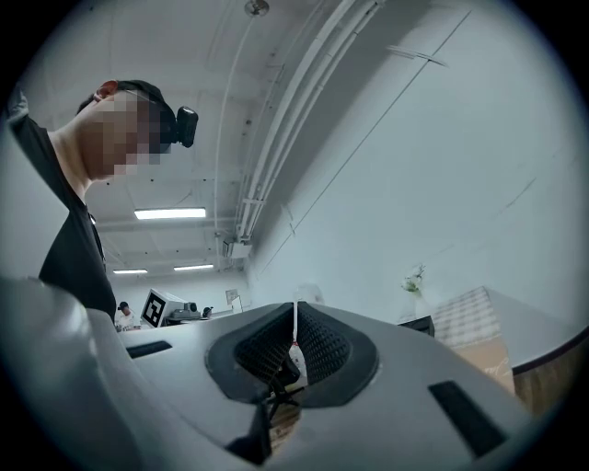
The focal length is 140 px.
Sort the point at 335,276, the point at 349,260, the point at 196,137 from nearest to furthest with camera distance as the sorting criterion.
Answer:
the point at 349,260 → the point at 335,276 → the point at 196,137

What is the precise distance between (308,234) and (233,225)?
2.522 metres

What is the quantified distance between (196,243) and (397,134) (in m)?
4.642

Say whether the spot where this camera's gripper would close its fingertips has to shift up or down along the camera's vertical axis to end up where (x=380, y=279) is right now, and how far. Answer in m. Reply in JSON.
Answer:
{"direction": "down", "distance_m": 0.309}

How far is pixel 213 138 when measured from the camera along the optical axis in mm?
1793

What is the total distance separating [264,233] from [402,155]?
2.845 metres

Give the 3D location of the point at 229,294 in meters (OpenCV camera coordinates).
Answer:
(-2.460, 2.266, 4.678)

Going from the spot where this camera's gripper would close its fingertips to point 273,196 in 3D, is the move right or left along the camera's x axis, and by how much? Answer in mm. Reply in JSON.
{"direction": "left", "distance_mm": 416}

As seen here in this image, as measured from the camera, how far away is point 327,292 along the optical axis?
152.8 centimetres

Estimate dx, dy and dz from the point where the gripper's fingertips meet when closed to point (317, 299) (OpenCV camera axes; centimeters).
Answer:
(27.1, 74.4, 149.1)

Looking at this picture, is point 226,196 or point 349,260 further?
point 226,196

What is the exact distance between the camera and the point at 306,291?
1614mm

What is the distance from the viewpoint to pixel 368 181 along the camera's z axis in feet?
3.423

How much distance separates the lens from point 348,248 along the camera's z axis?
1267mm

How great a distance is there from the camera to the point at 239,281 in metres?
5.086

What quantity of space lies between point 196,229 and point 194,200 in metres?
0.891

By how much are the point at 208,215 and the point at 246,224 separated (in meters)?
1.159

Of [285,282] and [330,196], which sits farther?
[285,282]

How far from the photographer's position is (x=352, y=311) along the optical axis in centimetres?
121.6

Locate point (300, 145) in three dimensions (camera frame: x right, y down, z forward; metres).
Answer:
(0.074, -1.292, 1.823)

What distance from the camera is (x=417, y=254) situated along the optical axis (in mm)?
754

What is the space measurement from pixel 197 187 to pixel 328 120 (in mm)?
2574

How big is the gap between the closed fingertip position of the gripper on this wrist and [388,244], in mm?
1093

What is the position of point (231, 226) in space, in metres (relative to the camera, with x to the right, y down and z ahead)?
(-1.693, -0.202, 3.484)

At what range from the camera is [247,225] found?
270.4 centimetres

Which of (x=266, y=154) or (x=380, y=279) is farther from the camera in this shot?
(x=266, y=154)

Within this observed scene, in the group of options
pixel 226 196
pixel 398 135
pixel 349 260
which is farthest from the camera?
pixel 226 196
